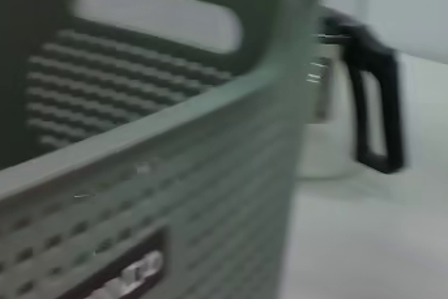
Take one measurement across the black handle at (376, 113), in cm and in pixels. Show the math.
True size ≈ 11.3 cm
Endpoints: (354, 19), (390, 172)
Apparent size = √((390 - 354)² + (172 - 19)²) = 157 px
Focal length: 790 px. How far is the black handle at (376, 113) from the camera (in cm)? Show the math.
Distance from the camera = focal length × true size / apparent size = 790 × 11.3 / 157 = 56.9 cm
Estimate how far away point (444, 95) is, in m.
0.837
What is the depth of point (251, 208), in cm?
33.5
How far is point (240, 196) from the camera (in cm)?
32.2
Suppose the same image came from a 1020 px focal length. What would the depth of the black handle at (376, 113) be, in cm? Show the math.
Distance from the camera = focal length × true size / apparent size = 1020 × 11.3 / 157 = 73.4 cm
